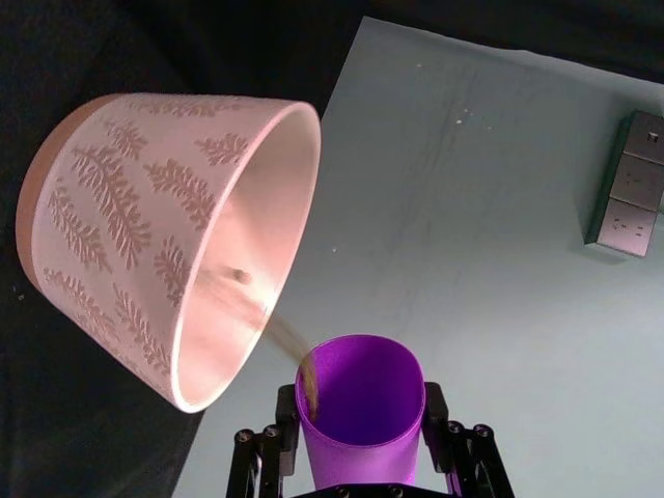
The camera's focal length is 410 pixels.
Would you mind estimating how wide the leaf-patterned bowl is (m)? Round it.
0.13m.
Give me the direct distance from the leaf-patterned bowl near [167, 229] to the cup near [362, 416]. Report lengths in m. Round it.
0.11m.
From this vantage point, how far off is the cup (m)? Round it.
0.17m.
